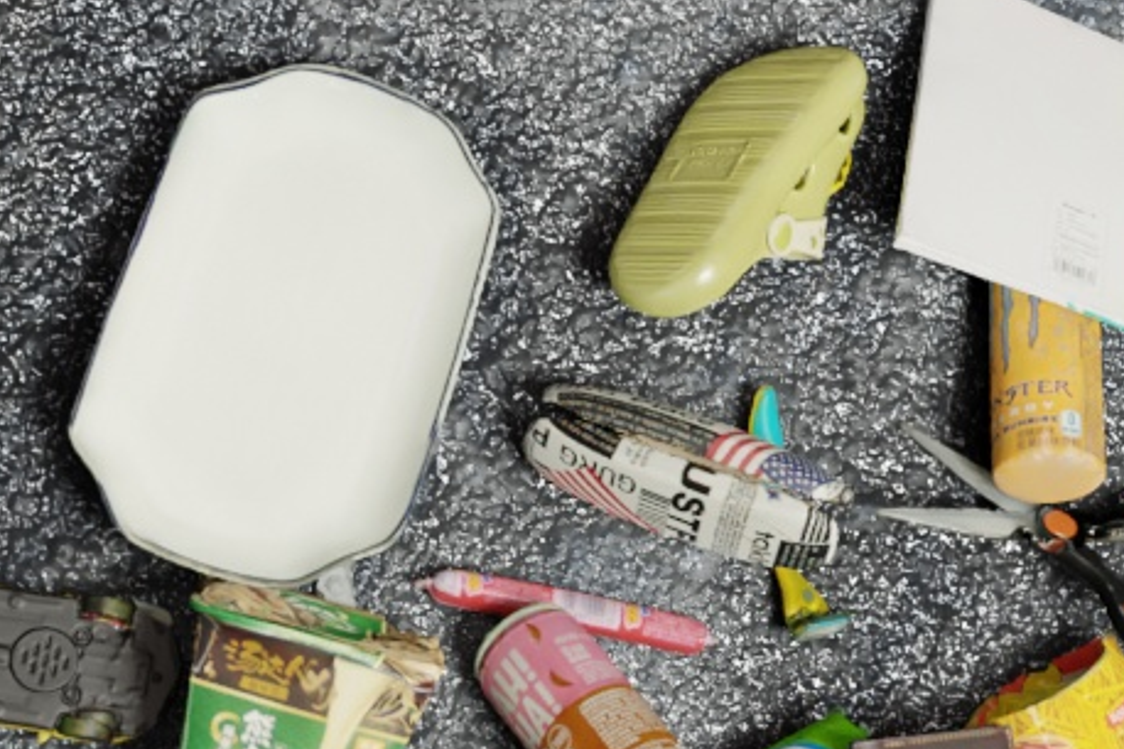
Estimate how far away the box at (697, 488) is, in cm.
111.0
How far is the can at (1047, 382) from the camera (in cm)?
118.2
